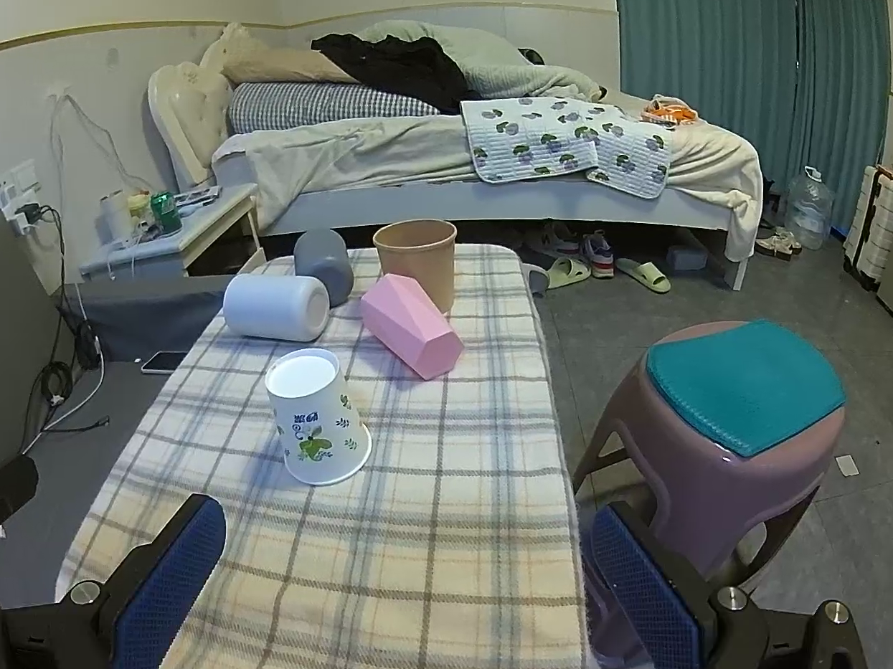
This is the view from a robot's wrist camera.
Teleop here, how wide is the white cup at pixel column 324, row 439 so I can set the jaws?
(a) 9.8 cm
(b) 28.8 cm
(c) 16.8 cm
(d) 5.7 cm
(d)
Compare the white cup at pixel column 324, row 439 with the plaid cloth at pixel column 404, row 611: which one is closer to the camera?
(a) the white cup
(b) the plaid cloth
(b)
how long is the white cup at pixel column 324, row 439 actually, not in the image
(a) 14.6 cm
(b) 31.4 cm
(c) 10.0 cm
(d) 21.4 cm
(c)
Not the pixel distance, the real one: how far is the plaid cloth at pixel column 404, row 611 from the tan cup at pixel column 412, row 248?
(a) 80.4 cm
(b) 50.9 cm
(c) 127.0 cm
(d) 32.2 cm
(d)
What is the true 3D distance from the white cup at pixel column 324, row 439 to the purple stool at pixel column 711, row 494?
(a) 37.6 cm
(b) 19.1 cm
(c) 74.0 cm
(a)
